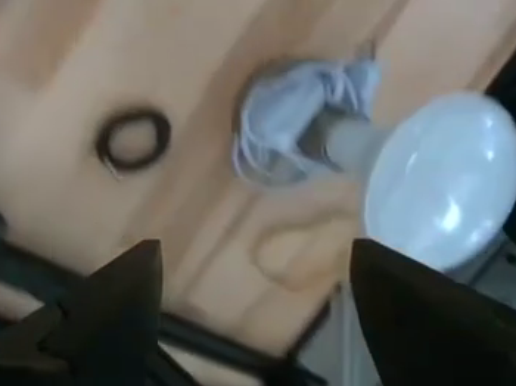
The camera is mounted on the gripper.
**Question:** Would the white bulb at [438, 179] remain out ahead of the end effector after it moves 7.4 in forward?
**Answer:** Nope.

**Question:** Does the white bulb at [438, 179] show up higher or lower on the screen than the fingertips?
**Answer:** Higher.

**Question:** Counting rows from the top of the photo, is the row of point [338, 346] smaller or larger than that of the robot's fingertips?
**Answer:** Larger.

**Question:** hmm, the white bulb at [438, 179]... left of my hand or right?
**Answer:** Right.

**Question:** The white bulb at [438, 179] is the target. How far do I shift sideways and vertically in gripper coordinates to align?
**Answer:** Right: 3.7 in / down: 0.9 in.

